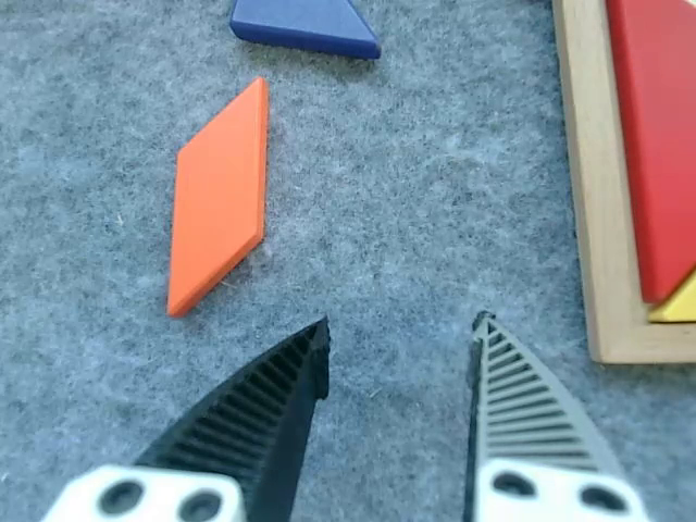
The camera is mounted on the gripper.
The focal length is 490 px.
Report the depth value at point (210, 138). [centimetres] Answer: 14.3
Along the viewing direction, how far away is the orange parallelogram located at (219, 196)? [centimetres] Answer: 14.0
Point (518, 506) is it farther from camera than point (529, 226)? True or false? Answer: False
